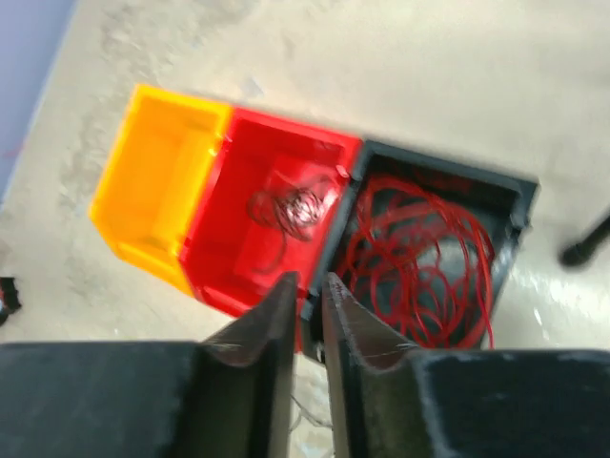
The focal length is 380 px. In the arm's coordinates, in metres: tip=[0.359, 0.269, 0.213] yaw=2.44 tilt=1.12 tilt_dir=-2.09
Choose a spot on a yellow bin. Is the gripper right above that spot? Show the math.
Yellow bin: pixel (172, 133)
Going straight down, the gripper lands at: (393, 298)
Offset right in the picture ~ -0.224 m
Offset up in the picture ~ 0.181 m
Picture right, in the arm's axes = (cos(yaw), sin(yaw)) = (cos(2.44), sin(2.44)) = (-0.764, 0.645)
Picture up, in the arm's axes = (-sin(yaw), cos(yaw)) = (-0.645, -0.764)
Move = offset right * picture right + offset up * picture up = -0.224 * (-0.764, 0.645) + 0.181 * (-0.645, -0.764) = (0.054, -0.283) m
New position = tip + move = (0.359, 0.269) + (0.054, -0.283) = (0.413, -0.014) m
Distance to move = sqrt(0.054**2 + (-0.283)**2) = 0.288 m
Lined up (within 0.02 m)? 0.288 >= 0.02, so no
